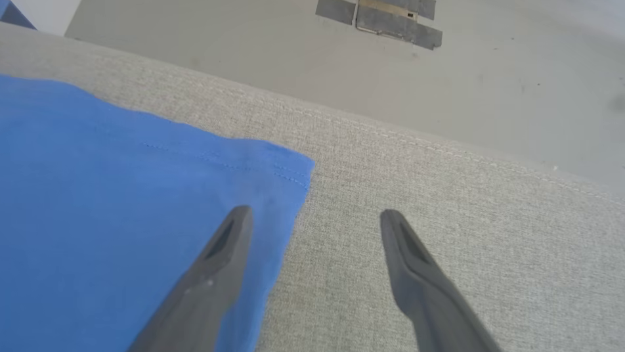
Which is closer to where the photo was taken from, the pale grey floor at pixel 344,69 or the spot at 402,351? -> The spot at 402,351
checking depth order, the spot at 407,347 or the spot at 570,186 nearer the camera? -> The spot at 407,347
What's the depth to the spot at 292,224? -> Around 16.4 centimetres
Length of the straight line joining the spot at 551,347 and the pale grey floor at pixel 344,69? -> Around 56.0 centimetres
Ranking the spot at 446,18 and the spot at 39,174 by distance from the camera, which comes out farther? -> The spot at 446,18
